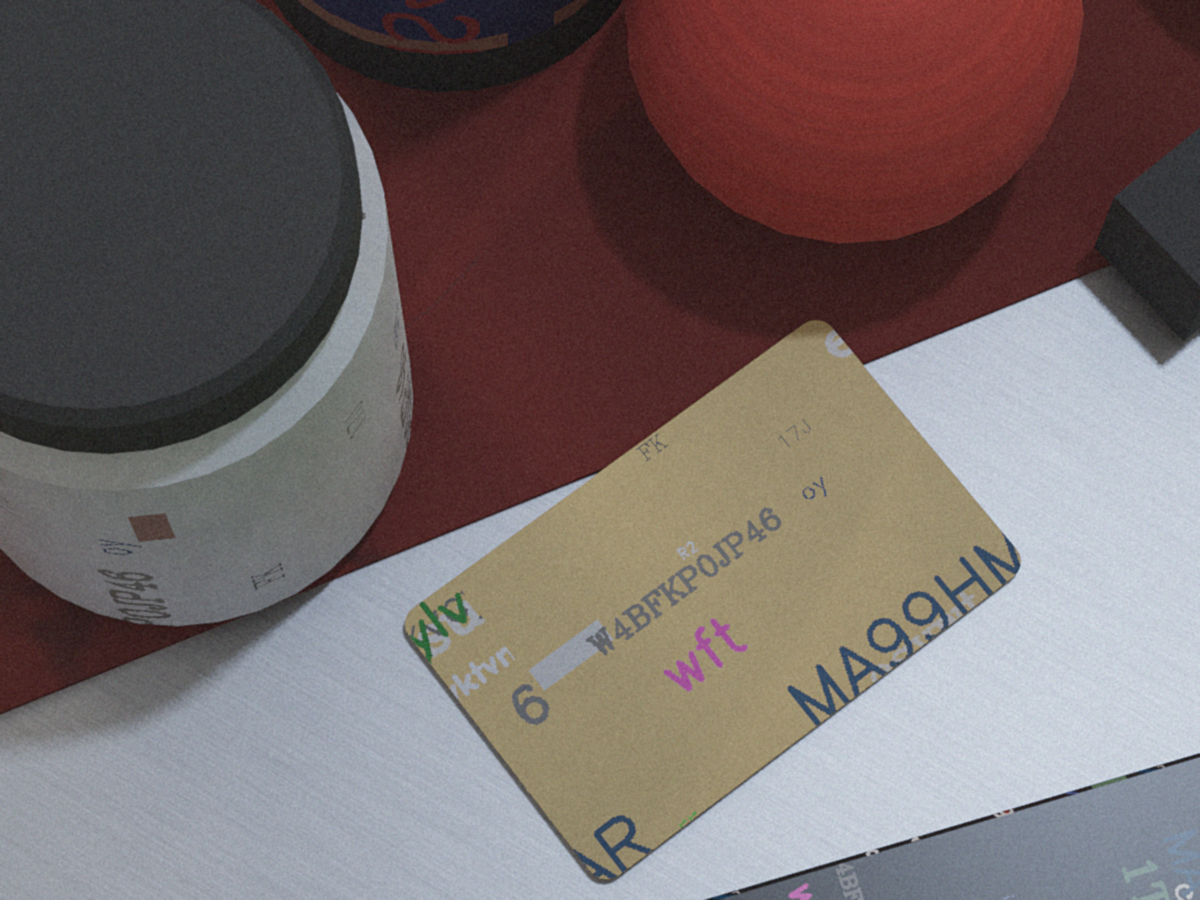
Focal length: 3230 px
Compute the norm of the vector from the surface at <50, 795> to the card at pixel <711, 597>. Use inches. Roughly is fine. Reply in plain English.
Just about 4 inches.

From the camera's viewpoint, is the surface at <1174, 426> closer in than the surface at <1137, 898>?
No.

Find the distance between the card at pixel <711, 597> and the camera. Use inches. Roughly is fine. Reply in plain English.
Maybe 20 inches.

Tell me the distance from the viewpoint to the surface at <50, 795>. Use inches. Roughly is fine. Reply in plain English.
Depth: 20 inches.

